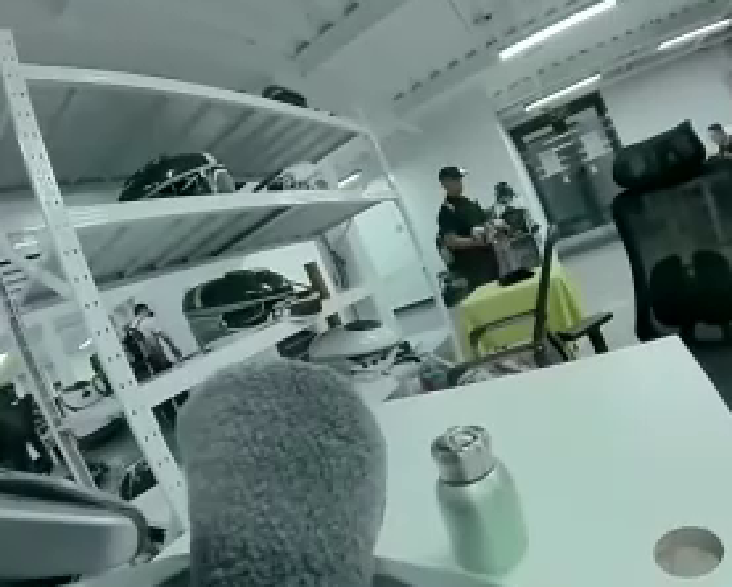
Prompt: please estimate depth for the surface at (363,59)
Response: ~367.3 cm.

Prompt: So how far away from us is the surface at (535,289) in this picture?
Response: ~244.0 cm.

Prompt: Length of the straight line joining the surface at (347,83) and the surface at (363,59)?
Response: ~38.3 cm.

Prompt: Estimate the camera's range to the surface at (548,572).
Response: ~30.4 cm.

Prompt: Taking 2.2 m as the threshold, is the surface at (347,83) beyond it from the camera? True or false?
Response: True.

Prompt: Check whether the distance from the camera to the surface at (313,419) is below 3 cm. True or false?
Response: False.

